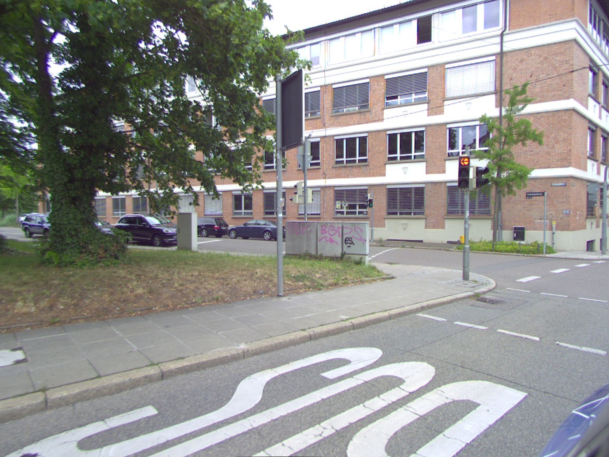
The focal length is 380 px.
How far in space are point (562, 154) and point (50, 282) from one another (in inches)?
1004

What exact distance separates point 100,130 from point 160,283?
3495 mm

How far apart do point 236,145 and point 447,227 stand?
1967cm

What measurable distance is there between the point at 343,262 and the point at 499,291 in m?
4.02

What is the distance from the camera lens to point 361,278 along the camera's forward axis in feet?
30.6

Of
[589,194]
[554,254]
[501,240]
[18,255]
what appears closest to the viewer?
[18,255]

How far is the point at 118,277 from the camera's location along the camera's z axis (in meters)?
6.64

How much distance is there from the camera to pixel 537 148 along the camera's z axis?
22942mm

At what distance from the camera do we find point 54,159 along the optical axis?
24.9 feet

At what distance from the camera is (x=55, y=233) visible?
307 inches

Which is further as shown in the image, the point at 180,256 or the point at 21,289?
the point at 180,256

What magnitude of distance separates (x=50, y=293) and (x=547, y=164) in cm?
2525

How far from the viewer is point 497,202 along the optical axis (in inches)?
807

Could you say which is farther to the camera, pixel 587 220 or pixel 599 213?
pixel 599 213

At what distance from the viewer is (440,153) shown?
82.7 feet

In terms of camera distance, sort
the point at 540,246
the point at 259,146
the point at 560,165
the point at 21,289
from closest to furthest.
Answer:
the point at 21,289 → the point at 259,146 → the point at 540,246 → the point at 560,165

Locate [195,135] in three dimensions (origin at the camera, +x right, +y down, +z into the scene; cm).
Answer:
(-221, -181, 748)

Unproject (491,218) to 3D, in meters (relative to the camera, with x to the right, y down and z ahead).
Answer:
(11.50, -0.63, 24.06)

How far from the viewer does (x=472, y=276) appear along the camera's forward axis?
10.8 m

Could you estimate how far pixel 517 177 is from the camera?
19.0m

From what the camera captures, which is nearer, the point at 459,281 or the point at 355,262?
the point at 459,281

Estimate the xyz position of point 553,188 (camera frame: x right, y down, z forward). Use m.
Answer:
(14.29, -2.22, 22.69)

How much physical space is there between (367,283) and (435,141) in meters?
19.7
